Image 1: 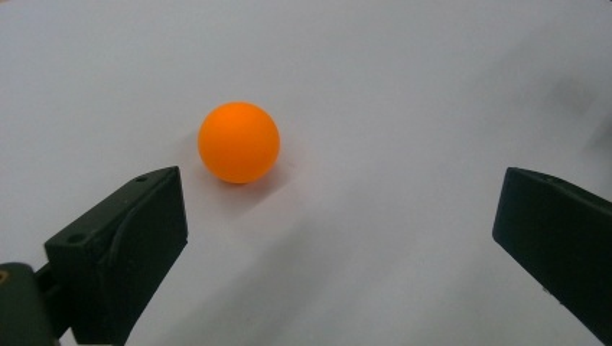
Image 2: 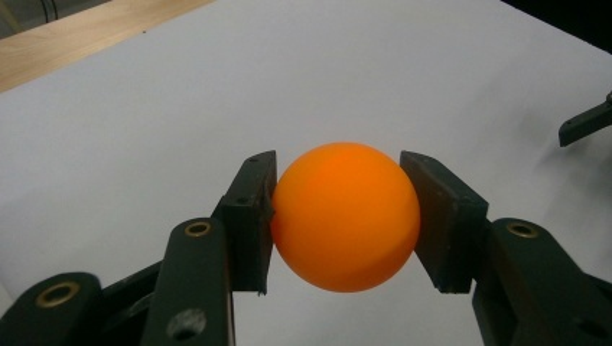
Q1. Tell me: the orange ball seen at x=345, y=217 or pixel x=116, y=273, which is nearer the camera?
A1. The orange ball seen at x=345, y=217

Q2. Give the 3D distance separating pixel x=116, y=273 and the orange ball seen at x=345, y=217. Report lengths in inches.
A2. Roughly 7.5 inches

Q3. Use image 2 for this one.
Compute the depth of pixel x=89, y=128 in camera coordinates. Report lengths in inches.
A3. Roughly 10.1 inches

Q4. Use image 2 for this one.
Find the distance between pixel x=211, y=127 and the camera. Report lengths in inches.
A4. Roughly 10.6 inches

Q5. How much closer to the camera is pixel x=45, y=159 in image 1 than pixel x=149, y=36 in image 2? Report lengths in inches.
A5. 6.1 inches

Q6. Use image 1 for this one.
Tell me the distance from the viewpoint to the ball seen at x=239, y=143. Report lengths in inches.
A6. Roughly 5.7 inches

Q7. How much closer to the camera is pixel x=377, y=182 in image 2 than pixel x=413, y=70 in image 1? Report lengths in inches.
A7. 6.0 inches

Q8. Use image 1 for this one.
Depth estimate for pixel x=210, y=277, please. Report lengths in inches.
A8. Roughly 5.6 inches

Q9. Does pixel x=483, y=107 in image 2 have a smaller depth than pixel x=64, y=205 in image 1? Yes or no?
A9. No

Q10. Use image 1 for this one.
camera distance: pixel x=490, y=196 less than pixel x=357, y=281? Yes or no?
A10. No

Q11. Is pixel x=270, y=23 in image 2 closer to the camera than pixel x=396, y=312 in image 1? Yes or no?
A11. No

